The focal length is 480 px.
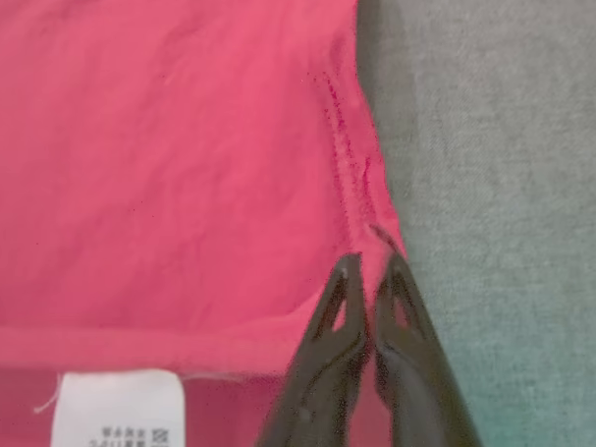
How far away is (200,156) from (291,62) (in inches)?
1.79

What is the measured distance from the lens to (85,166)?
18.2 centimetres

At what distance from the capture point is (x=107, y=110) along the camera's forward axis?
0.624 feet

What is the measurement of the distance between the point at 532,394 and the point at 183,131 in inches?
5.59

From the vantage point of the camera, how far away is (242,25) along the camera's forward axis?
190 millimetres

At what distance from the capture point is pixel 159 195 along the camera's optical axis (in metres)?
0.170

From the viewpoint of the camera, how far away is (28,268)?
17.2 centimetres

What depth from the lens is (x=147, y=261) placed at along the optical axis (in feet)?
0.528

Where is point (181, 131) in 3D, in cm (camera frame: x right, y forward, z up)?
(-4.1, 17.8, 3.3)

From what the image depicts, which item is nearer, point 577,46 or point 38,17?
point 577,46

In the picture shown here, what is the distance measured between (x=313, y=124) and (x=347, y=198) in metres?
0.030

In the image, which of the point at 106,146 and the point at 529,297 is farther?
the point at 106,146

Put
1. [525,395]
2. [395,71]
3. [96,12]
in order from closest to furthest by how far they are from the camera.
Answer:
[525,395]
[395,71]
[96,12]

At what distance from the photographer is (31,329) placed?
16.0 cm

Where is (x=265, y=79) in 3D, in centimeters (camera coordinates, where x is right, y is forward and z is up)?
(-1.1, 17.5, 5.1)

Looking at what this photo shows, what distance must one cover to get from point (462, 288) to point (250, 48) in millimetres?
116

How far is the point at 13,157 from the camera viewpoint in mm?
192

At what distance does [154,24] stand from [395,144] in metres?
0.112

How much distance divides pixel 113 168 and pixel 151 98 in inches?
1.19

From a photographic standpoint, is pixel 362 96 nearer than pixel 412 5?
Yes

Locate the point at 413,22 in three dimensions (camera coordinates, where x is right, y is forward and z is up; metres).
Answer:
(0.044, 0.180, 0.076)

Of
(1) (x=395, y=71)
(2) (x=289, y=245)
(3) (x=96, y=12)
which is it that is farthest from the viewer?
(3) (x=96, y=12)

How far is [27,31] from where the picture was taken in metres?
0.219
